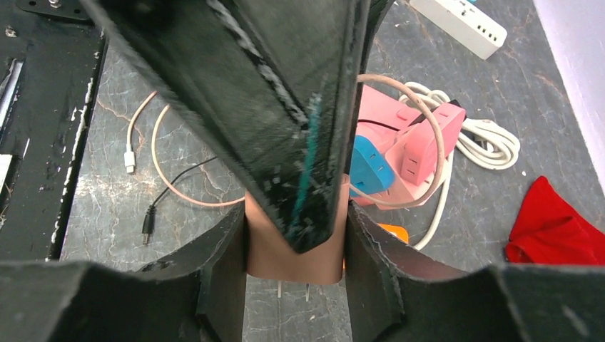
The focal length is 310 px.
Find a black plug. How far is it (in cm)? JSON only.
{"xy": [150, 216], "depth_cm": 28.7}
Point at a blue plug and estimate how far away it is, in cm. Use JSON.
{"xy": [372, 174], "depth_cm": 26.9}
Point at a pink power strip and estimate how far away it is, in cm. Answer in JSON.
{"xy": [383, 110], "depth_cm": 35.1}
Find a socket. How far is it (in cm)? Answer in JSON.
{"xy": [454, 14], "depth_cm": 47.2}
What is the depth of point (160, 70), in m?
0.069
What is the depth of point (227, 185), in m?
0.321
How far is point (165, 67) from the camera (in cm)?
6.9
